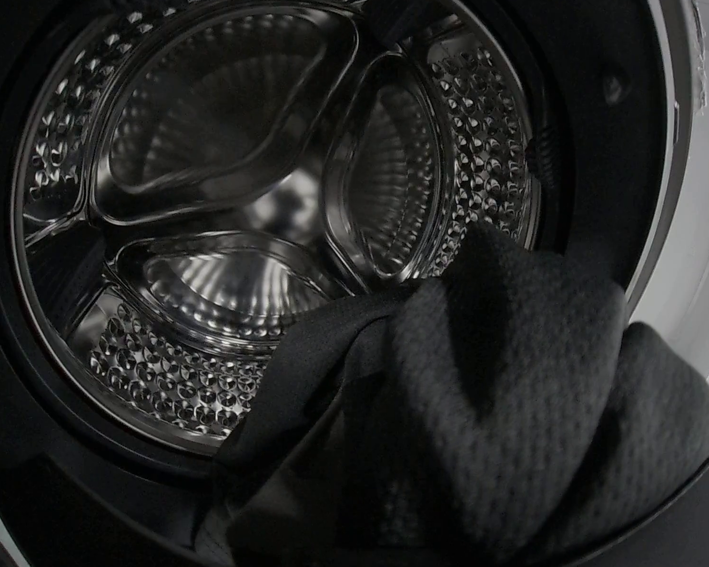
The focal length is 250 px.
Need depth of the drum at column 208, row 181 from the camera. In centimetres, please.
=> 26.0 centimetres or so.
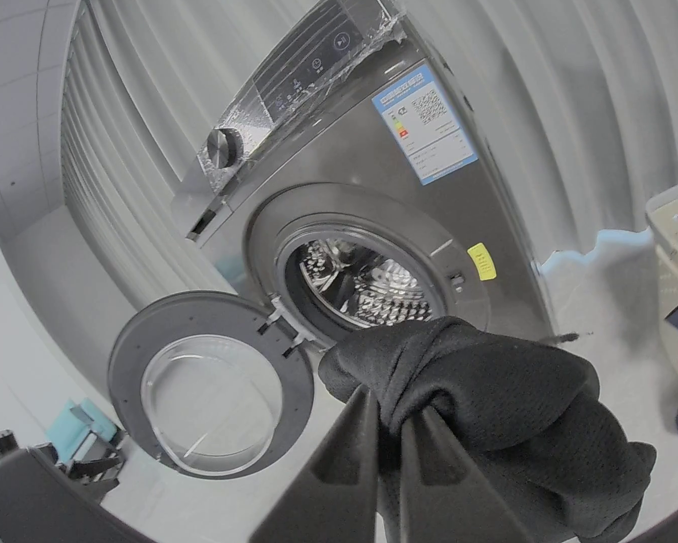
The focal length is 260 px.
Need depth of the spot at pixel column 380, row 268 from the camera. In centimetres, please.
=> 79.3 centimetres or so.
